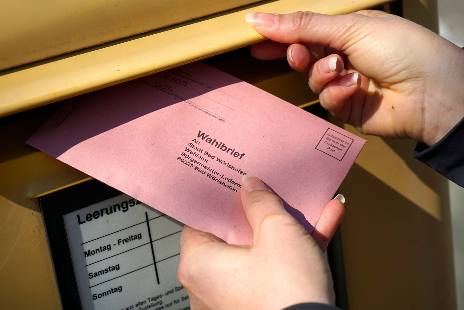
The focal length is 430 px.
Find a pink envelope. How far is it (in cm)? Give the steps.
Position in the image: (201, 146)
Edge pixels: (43, 125), (349, 166)
Size in the image = √((349 − 43)² + (166 − 125)²) = 309 px
Actual size ≈ 17.8 cm
Distance from the camera = focal length × actual size / size in the image = 430 × 17.8 / 309 = 24.8 cm
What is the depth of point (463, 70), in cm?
29.0
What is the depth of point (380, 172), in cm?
30.0
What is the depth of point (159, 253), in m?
0.270
